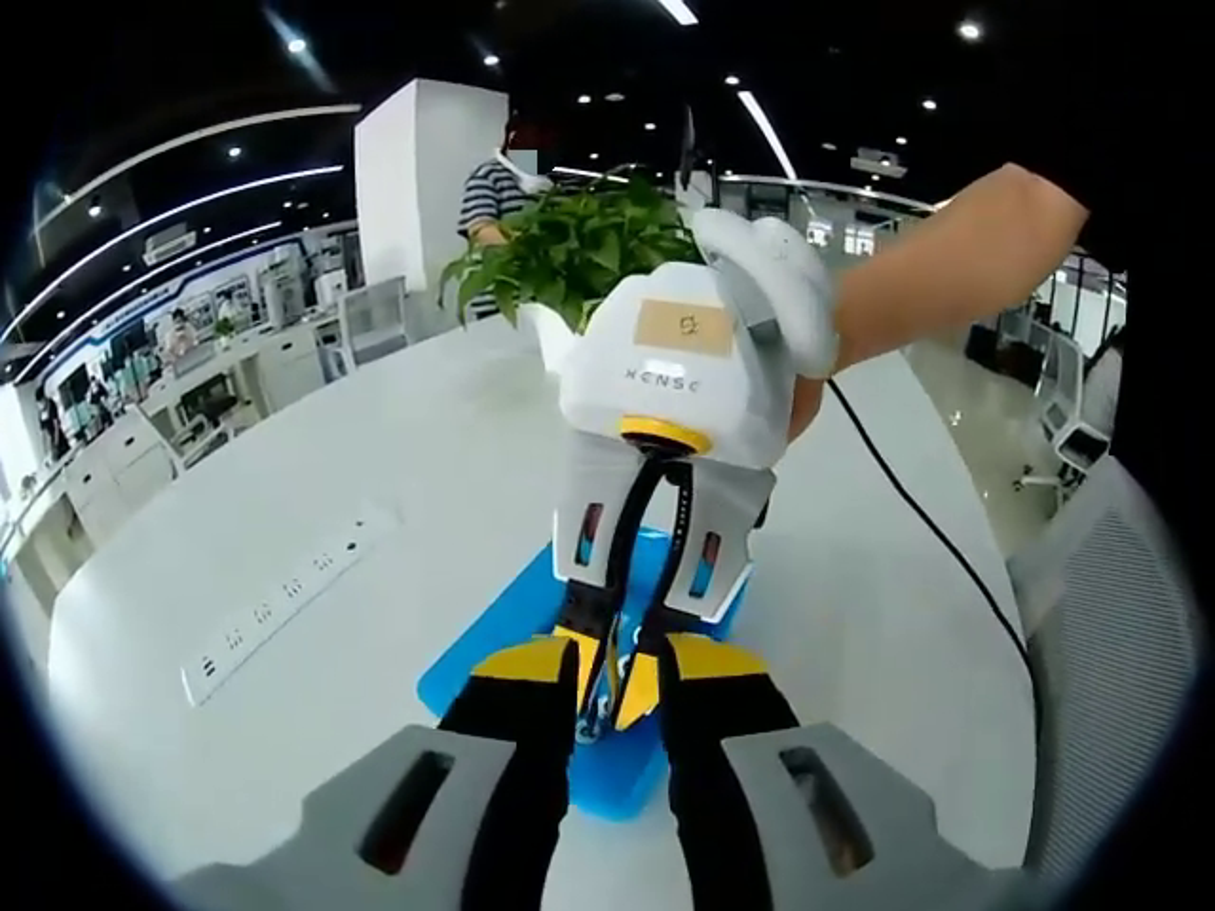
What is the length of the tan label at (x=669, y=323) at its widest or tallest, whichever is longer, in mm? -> approx. 25 mm
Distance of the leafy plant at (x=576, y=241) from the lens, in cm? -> approx. 46.5 cm
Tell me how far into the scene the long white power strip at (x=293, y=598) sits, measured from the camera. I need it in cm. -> approx. 24.7 cm
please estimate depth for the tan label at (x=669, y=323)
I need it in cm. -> approx. 9.7 cm
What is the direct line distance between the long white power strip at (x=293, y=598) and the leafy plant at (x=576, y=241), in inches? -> approx. 20.1 in
